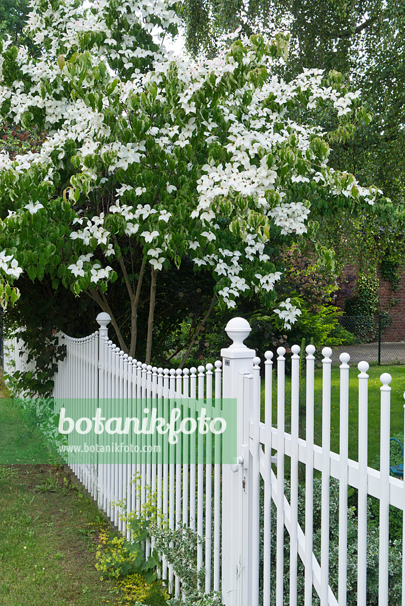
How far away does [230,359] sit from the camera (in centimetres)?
257

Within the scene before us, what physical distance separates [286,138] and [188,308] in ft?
7.05

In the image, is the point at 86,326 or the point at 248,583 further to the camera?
the point at 86,326

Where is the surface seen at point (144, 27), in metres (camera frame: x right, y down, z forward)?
(-0.50, -2.39, 4.69)

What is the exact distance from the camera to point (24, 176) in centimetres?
379

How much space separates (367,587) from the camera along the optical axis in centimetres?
290

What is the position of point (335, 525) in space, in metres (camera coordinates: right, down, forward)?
(0.89, 1.49, 3.63)

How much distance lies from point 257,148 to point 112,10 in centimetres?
187

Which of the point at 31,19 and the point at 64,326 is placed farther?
the point at 64,326

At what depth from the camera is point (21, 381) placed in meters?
6.63

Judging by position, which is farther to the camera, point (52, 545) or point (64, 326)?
point (64, 326)

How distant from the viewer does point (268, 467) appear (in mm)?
2215

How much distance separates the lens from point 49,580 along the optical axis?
3.60 metres

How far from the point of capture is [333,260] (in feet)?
14.9

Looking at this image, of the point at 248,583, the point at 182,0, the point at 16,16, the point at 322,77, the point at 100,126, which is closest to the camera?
the point at 248,583

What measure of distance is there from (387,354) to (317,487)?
1079 cm

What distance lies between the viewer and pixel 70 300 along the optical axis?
238 inches

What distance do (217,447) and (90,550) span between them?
6.52 ft

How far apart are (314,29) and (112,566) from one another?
6746 mm

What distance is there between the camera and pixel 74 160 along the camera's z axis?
3.76m

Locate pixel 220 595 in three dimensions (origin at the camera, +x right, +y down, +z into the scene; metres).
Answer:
(0.09, 1.43, 2.64)

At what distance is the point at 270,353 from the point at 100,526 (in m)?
3.13

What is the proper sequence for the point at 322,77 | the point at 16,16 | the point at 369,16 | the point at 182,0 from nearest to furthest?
the point at 322,77, the point at 182,0, the point at 369,16, the point at 16,16
